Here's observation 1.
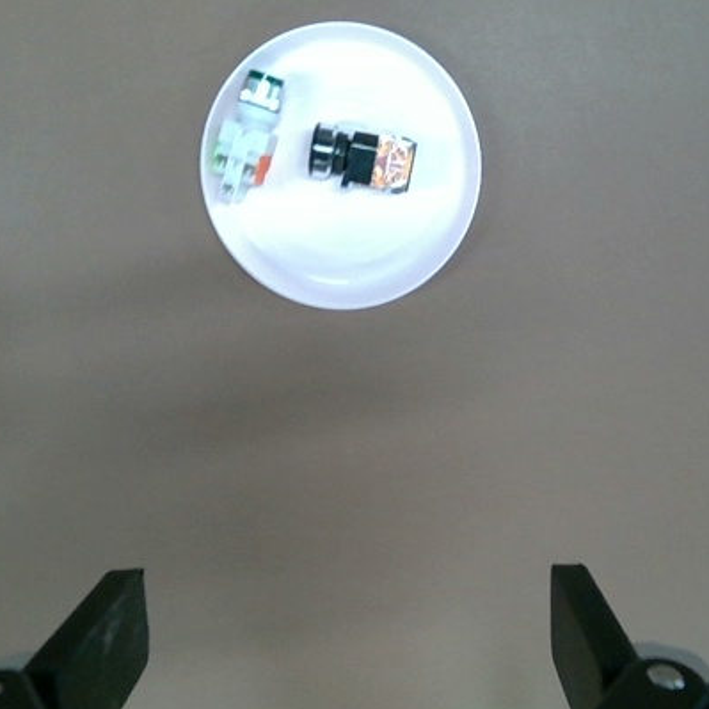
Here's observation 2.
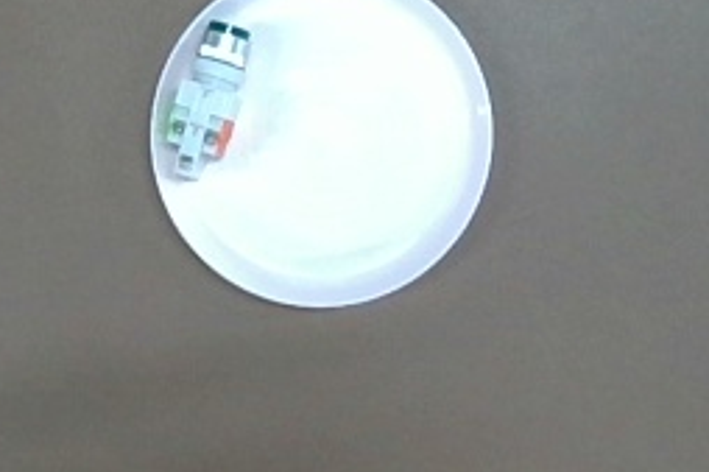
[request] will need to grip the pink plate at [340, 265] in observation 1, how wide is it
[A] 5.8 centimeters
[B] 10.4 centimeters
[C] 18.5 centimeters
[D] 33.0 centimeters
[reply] [C]
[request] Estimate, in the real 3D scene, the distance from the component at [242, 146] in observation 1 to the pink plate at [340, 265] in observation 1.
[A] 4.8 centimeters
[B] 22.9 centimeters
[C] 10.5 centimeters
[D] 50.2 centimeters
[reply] [C]
